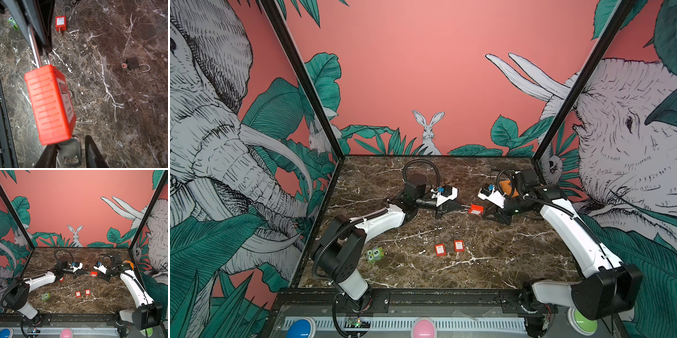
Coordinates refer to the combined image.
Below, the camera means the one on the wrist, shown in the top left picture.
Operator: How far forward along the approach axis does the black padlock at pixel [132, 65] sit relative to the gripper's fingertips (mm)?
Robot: 226
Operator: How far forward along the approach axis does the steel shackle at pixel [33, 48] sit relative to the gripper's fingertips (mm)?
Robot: 15
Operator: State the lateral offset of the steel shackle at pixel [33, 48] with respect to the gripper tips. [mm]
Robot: left by 26
